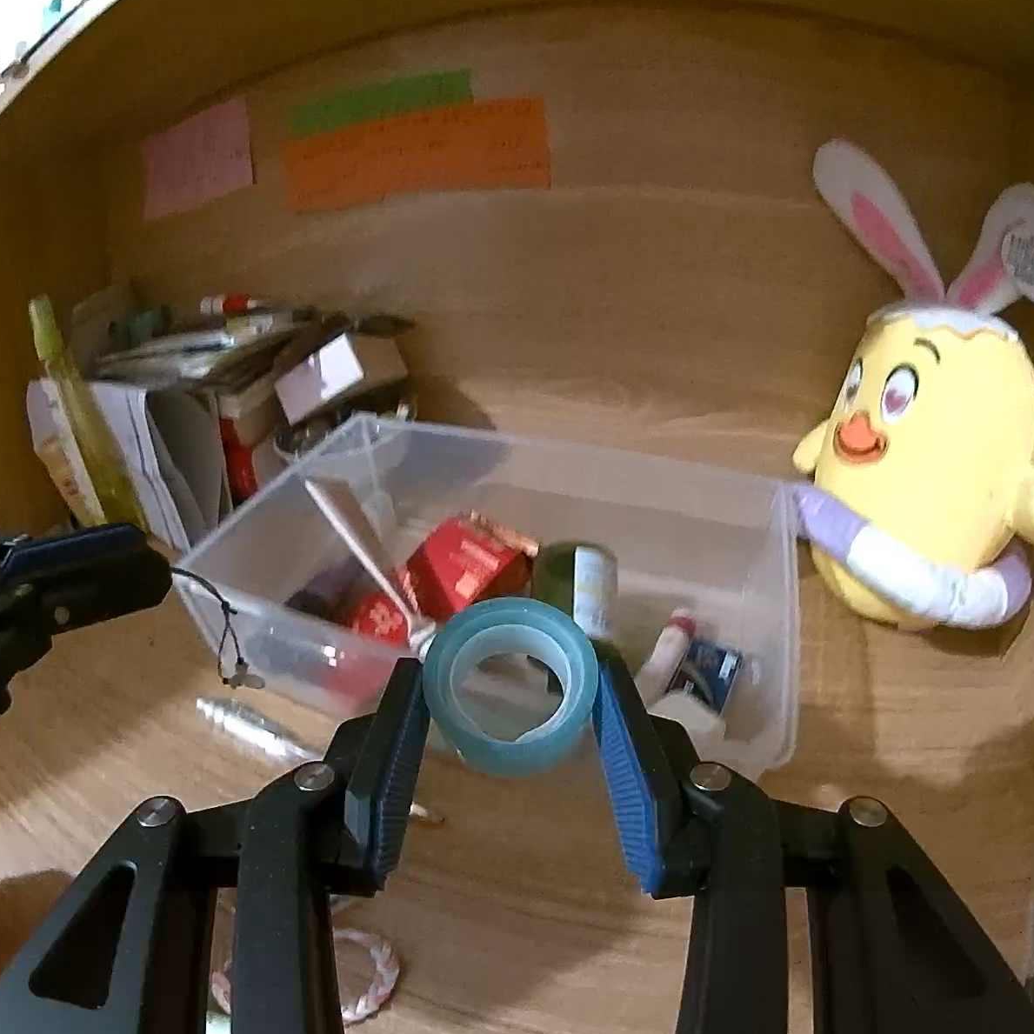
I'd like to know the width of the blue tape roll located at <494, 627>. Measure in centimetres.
Approximately 3.8 centimetres.
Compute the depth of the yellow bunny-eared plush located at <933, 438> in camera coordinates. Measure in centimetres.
Close to 18.2 centimetres.
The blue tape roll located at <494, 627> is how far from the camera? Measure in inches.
Around 4.8 inches.
